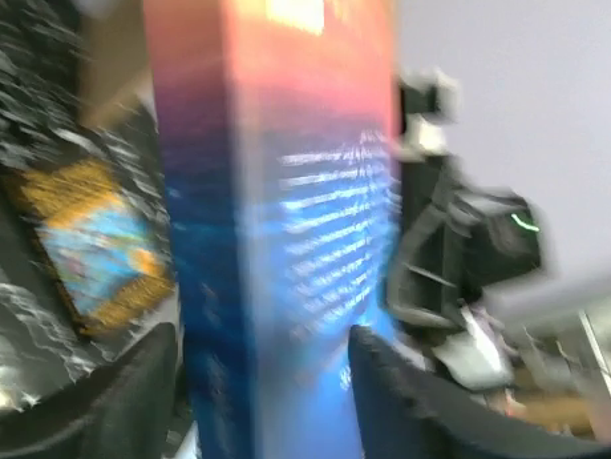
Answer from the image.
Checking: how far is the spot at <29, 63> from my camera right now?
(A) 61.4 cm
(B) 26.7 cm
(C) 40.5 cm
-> (A) 61.4 cm
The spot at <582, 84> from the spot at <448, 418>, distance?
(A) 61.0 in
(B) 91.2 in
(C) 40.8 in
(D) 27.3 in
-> (D) 27.3 in
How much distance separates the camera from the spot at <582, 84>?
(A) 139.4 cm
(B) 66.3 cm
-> (B) 66.3 cm
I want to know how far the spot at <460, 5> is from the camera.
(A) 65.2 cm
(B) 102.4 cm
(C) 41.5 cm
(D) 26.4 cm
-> (A) 65.2 cm
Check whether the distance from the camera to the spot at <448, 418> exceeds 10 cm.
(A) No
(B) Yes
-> (A) No
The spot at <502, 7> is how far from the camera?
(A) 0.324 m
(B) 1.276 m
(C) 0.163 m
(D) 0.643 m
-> (D) 0.643 m
